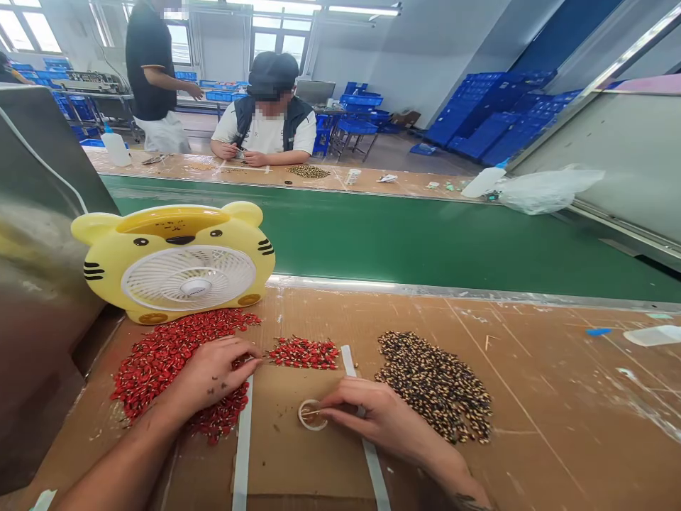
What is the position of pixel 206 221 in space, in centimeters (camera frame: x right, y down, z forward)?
(-14.2, -4.9, 21.2)

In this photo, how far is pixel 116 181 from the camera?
2.111 feet

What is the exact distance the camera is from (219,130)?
1051 mm

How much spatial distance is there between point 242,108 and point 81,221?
126.0 cm

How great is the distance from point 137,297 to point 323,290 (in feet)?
1.20

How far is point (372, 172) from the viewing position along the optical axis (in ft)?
4.03

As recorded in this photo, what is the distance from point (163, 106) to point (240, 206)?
152.3 cm

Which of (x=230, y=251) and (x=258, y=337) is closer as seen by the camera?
(x=230, y=251)

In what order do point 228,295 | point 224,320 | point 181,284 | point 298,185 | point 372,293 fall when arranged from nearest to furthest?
point 181,284
point 228,295
point 224,320
point 372,293
point 298,185

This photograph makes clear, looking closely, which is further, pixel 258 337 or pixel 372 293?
pixel 372 293

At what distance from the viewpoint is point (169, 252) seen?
0.693 feet

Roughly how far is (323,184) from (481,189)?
72.9cm

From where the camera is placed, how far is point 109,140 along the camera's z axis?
2.017 feet

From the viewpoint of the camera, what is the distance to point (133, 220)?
17.1cm

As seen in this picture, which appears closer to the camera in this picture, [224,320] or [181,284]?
[181,284]

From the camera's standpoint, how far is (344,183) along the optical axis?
3.543ft

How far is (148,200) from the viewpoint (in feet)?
1.96

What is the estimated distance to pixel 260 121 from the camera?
1.06 meters

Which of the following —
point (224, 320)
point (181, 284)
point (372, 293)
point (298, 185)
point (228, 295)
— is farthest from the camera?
point (298, 185)

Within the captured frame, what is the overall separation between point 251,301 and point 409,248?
1254mm

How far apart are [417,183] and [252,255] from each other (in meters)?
1.20

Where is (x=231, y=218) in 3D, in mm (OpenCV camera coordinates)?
(-122, -57, 231)

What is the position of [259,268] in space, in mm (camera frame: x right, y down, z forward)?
(-121, 28, 326)
